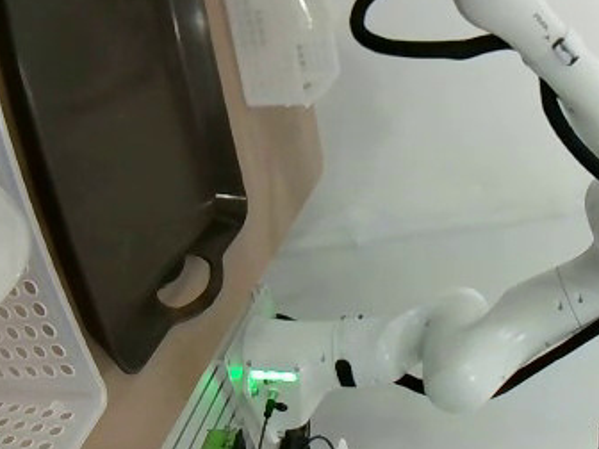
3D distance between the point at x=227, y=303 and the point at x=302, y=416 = 0.5 m
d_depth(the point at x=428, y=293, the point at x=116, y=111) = 1.4 m
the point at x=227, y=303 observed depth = 0.7 m
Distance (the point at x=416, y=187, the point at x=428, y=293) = 0.3 m
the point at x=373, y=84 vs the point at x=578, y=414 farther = the point at x=578, y=414
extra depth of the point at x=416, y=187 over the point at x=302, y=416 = 0.7 m
